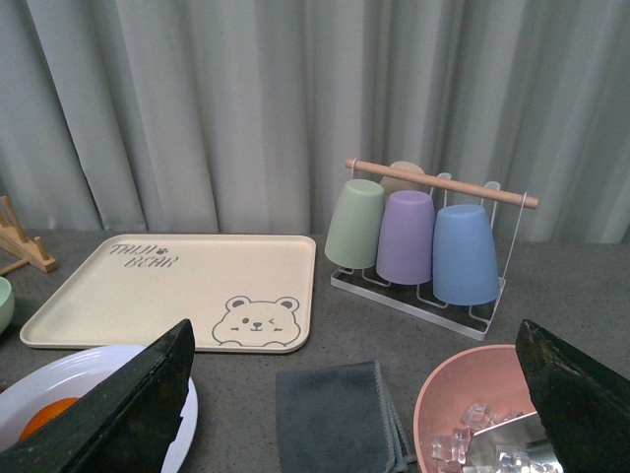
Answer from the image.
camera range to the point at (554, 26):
0.58 meters.
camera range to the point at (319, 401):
0.41 meters.
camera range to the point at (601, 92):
0.59 meters.
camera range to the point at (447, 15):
0.56 meters.
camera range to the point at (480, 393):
0.36 meters.
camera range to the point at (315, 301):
0.57 meters.
